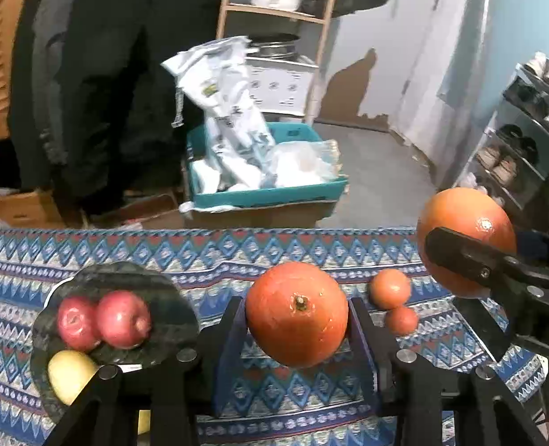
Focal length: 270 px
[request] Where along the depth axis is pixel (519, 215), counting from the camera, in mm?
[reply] 651 mm
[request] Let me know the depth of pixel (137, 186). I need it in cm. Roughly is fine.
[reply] 82 cm
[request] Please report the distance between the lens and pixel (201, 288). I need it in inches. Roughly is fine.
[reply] 14 in
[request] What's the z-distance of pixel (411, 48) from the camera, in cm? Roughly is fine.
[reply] 138 cm
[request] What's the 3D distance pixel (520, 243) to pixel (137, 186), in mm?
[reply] 943 mm
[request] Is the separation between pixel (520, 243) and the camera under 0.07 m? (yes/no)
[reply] no
